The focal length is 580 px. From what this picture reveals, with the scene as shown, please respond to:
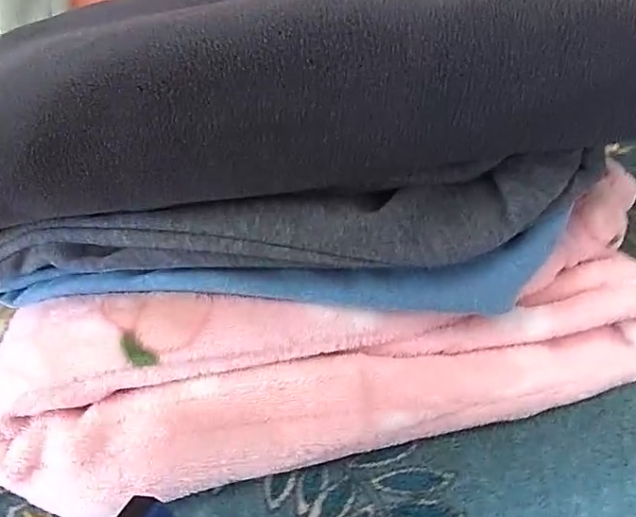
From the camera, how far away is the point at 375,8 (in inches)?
5.90

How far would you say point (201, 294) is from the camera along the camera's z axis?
19.1cm

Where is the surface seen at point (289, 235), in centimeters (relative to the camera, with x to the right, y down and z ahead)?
(-0.9, -0.7, 17.6)

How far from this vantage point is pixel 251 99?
15.5 centimetres

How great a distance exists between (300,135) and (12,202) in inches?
3.73

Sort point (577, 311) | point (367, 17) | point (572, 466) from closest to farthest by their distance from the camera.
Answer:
point (367, 17) < point (572, 466) < point (577, 311)

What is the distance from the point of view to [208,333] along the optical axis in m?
0.189

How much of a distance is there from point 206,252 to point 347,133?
59 mm

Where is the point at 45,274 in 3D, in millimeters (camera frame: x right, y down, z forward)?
(-102, 3, 201)

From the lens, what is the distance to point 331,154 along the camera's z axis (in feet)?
0.535

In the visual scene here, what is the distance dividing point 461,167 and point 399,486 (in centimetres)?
10.3

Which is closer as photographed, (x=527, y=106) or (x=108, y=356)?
(x=527, y=106)

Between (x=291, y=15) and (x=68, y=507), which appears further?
(x=68, y=507)

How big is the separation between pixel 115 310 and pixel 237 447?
0.203ft

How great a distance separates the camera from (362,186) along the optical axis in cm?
17.5

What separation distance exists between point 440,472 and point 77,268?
14.3 cm

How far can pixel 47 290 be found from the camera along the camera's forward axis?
0.198 m

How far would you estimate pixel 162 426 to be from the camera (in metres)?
0.182

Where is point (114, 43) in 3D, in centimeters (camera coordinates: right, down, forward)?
(-6.2, -6.5, 15.9)

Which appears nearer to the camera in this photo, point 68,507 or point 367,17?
point 367,17

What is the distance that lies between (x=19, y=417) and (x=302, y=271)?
114 mm

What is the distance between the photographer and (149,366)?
0.187m

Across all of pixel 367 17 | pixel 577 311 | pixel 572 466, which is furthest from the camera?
pixel 577 311
